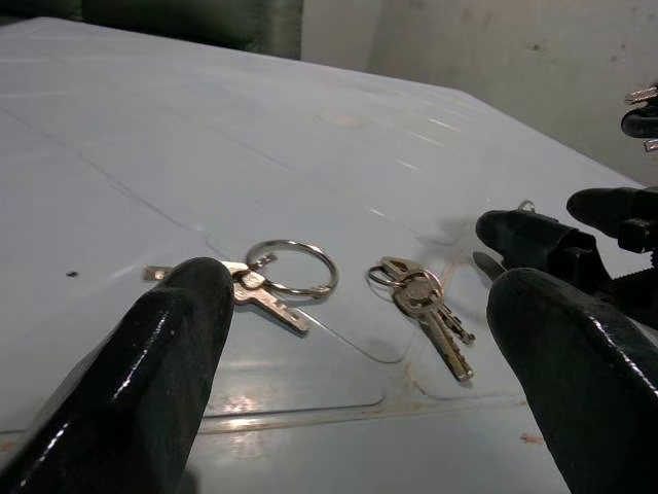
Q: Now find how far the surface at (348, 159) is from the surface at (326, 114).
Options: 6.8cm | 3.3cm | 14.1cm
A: 14.1cm
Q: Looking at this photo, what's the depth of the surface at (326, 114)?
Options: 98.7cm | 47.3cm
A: 47.3cm
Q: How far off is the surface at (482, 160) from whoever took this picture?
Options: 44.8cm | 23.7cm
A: 44.8cm
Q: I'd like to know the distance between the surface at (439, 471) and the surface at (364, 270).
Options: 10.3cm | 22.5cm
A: 10.3cm
